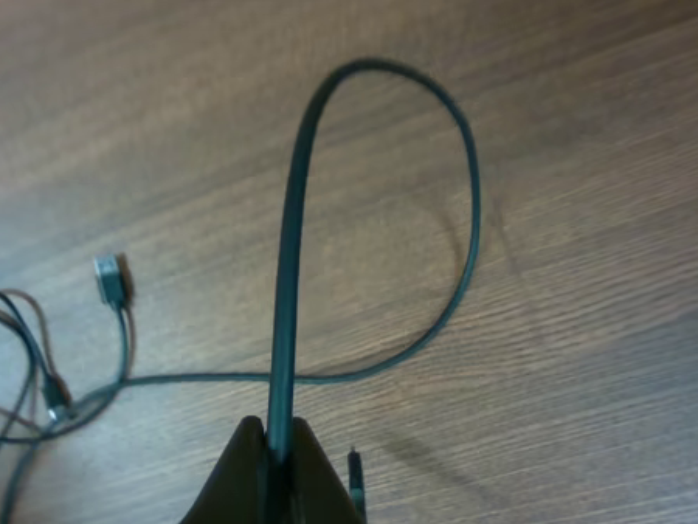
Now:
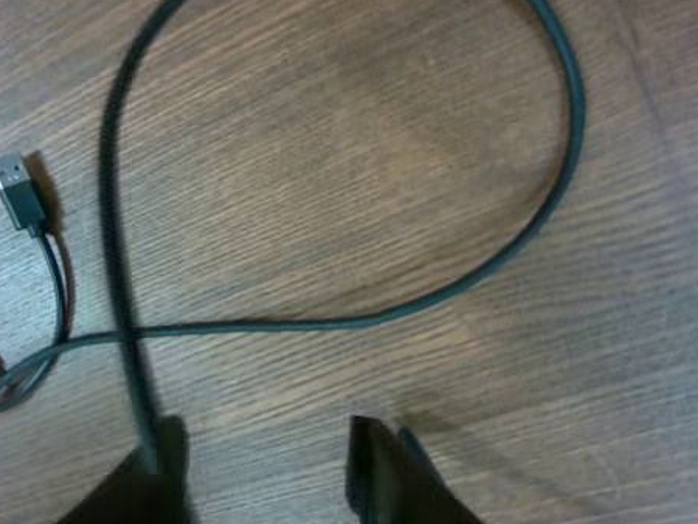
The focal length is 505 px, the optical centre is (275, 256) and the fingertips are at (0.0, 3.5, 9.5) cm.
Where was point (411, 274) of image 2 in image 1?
[366, 353]
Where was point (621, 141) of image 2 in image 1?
[494, 278]
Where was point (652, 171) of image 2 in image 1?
[513, 297]
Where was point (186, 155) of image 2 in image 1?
[225, 265]
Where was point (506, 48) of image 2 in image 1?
[428, 218]
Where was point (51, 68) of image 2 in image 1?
[141, 202]
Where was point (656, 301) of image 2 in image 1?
[519, 379]
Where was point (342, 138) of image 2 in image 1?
[327, 263]
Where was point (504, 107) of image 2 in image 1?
[426, 252]
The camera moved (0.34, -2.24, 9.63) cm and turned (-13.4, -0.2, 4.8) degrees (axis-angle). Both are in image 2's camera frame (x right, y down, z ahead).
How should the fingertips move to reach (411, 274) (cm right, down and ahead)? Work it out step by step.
Match in image 1: (366, 353)
Lens distortion: small
With the camera's turn undone = (366, 353) rotated by (13.4, 0.2, -4.8) degrees = (369, 226)
Shift in y = 226 − 274 = -48 px
Pixels from centre = 226 − 256 = -30 px
Depth = (focal length × move down − pixels from centre × move ahead) / shift = (505 × (-2.24) − (-30) × 9.63) / (-48) = (-1131.2 − (-288.9)) / (-48) = -842.3 / (-48) = 17.5 cm
Right of the camera = (x − centre x) × depth / focal length = (411 − 275) × 17.5 / 505 = 4.7 cm
Down from the camera = (y − centre y) × depth / focal length = (274 − 256) × 17.5 / 505 = 0.6 cm
From the fingertips = (right, down, depth) − fingertips = (4.7, 0.6, 17.5) − (0.0, 3.5, 9.5) = (4.7, -2.9, 8.0) cm
Between the fingers? no
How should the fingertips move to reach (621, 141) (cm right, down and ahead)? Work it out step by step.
Match in image 1: (494, 278)
Lens distortion: small
With the camera's turn undone = (494, 278) rotated by (13.4, 0.2, -4.8) degrees = (497, 140)
Shift in x = 497 − 621 = -124 px
Pixels from centre = 497 − 275 = 222 px
Depth = (focal length × move right − pixels from centre × move ahead) / shift = (505 × 0.34 − 222 × 9.63) / (-124) = (171.7 − 2137.86) / (-124) = -1966.16 / (-124) = 15.9 cm
Right of the camera = (x − centre x) × depth / focal length = (621 − 275) × 15.9 / 505 = 10.9 cm
Down from the camera = (y − centre y) × depth / focal length = (141 − 256) × 15.9 / 505 = -3.6 cm
From the fingertips = (right, down, depth) − fingertips = (10.9, -3.6, 15.9) − (0.0, 3.5, 9.5) = (10.9, -7.1, 6.4) cm
Between the fingers? no
